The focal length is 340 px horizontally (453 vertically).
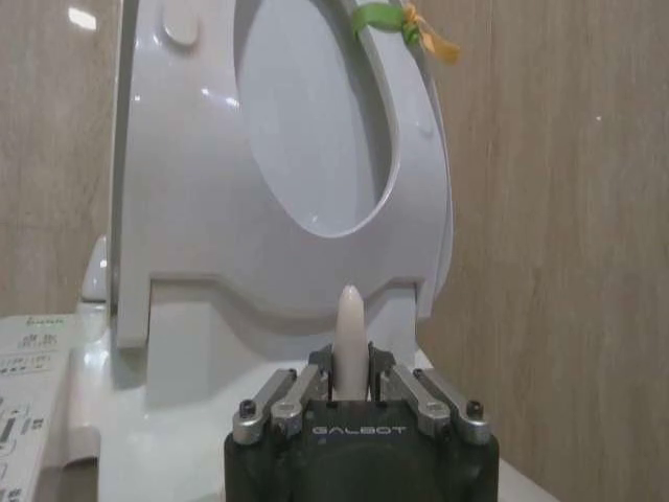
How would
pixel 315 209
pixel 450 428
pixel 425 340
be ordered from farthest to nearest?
pixel 425 340, pixel 315 209, pixel 450 428

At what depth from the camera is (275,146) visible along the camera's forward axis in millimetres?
401

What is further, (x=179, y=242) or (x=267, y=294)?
(x=267, y=294)

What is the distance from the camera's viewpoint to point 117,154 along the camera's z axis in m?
0.263

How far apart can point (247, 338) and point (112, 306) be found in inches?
4.74

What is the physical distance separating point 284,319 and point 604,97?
0.602 m

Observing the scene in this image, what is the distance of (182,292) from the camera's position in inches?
11.88

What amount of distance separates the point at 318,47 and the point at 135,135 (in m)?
0.277

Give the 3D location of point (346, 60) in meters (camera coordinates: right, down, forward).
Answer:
(0.016, -0.207, 0.476)

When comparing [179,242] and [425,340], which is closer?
[179,242]

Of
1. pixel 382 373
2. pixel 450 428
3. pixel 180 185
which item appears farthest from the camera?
pixel 180 185

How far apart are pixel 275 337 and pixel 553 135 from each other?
0.590m

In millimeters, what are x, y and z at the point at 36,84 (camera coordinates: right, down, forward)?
(-427, -184, 481)

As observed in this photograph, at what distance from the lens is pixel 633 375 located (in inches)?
19.87

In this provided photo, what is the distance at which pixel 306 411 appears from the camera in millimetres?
130

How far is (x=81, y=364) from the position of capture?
27.9 centimetres

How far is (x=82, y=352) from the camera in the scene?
286mm

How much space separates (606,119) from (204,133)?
2.082 ft

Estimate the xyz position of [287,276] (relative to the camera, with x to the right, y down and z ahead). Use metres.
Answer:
(-0.048, 0.016, 0.345)

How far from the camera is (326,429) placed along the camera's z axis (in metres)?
0.117

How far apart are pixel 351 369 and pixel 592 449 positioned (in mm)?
578

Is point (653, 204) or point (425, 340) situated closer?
point (653, 204)

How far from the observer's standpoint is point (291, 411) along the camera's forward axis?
122mm
